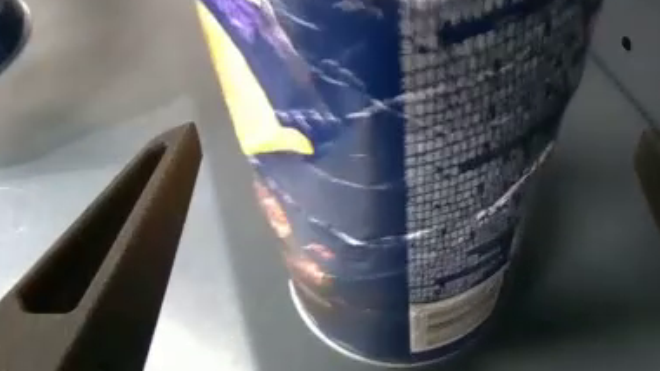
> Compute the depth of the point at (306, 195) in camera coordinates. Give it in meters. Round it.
0.09 m
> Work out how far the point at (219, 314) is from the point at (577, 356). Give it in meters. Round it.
0.11 m
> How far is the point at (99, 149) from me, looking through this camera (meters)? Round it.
0.23 m
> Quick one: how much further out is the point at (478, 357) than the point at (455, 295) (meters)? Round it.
0.04 m
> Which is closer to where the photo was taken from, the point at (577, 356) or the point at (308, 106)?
The point at (308, 106)
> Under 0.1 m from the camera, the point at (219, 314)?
No
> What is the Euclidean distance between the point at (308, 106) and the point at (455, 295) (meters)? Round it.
0.06 m
